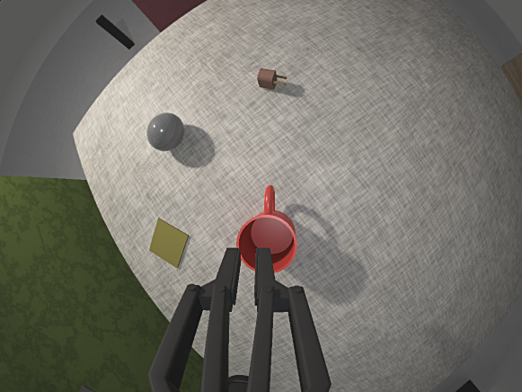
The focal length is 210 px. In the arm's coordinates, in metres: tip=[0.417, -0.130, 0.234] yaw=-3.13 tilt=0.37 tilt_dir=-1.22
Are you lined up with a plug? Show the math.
Plug: at (268, 78)
Spot straight below the gripper: (271, 222)
Error right in the image ≈ 0.001 m
Error up in the image ≈ 0.223 m
Image right, in the arm's axes = (cos(yaw), sin(yaw)) = (cos(-3.13), sin(-3.13)) = (-1.000, -0.012)
Image up, in the arm's axes = (-sin(yaw), cos(yaw)) = (0.012, -1.000)
Move = error right × image right + error up × image up = 0.001 × (-1.000, -0.012) + 0.223 × (0.012, -1.000) = (0.002, -0.223) m
Target = tip + move = (0.417, -0.130) + (0.002, -0.223) = (0.419, -0.353) m
Length of the move = √(0.002² + (-0.223)²) = 0.223 m
Lined up (within 0.02 m)? 0.223 ≥ 0.02, so no
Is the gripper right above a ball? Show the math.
Ball: at (165, 131)
Spot straight below the gripper: (271, 222)
Error right in the image ≈ -0.156 m
Error up in the image ≈ 0.141 m
Image right, in the arm's axes = (cos(yaw), sin(yaw)) = (cos(-3.13), sin(-3.13)) = (-1.000, -0.012)
Image up, in the arm's axes = (-sin(yaw), cos(yaw)) = (0.012, -1.000)
Move = error right × image right + error up × image up = -0.156 × (-1.000, -0.012) + 0.141 × (0.012, -1.000) = (0.158, -0.139) m
Target = tip + move = (0.417, -0.130) + (0.158, -0.139) = (0.575, -0.269) m
Length of the move = √(0.158² + (-0.139)²) = 0.210 m
Lined up (within 0.02 m)? 0.210 ≥ 0.02, so no
